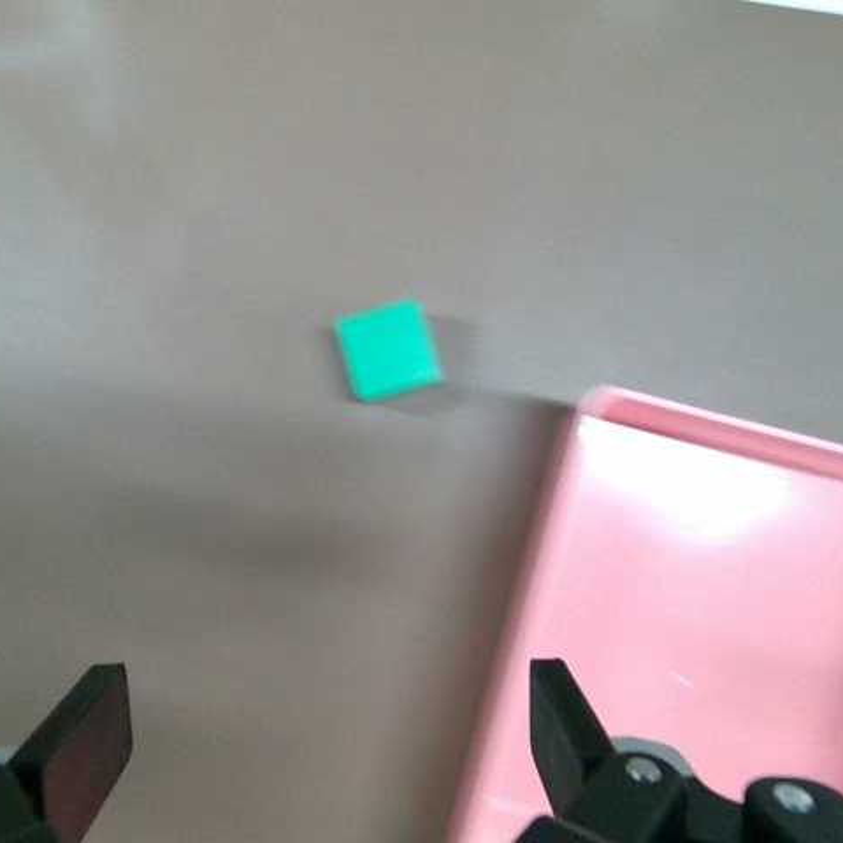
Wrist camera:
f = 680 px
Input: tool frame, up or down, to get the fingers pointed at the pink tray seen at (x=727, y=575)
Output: Go down.
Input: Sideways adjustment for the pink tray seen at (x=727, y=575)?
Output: Best guess: 23.2 centimeters to the right.
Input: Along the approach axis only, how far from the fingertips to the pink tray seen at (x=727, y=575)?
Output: 24.7 centimeters forward.
